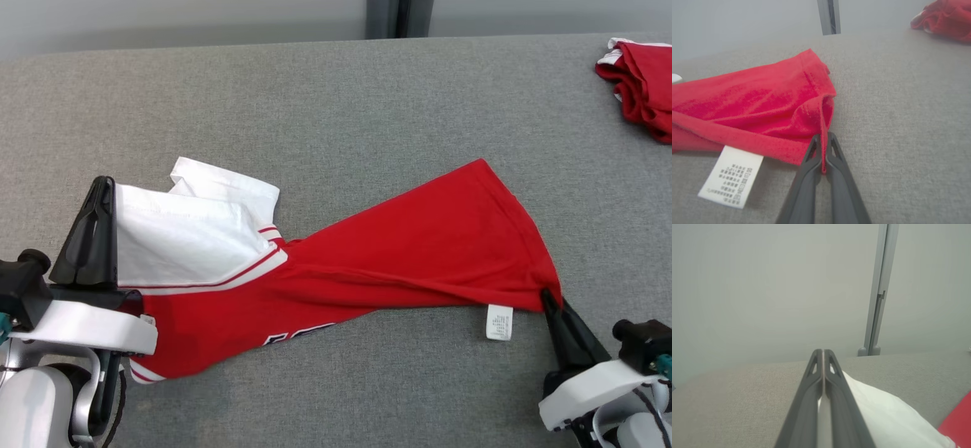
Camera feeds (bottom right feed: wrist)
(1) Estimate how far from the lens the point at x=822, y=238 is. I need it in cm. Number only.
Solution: 53.2
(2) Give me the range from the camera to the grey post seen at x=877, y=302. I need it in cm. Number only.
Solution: 65.9
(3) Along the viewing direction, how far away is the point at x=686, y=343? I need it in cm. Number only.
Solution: 64.0
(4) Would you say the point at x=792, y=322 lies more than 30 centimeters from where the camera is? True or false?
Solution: True
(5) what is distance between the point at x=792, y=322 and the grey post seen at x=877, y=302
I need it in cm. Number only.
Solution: 37.4
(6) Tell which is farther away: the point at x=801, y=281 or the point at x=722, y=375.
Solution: point at x=801, y=281
